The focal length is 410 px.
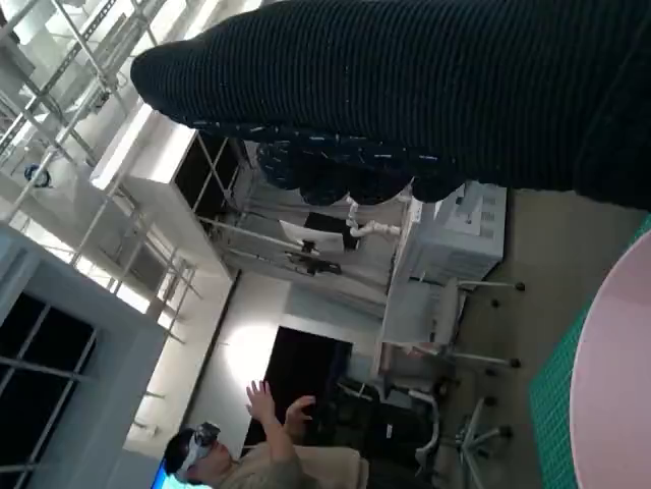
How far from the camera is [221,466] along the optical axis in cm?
136.7

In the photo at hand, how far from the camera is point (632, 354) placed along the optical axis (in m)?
0.23

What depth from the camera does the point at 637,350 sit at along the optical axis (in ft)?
0.75

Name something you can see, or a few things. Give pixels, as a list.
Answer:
- person (255, 459)
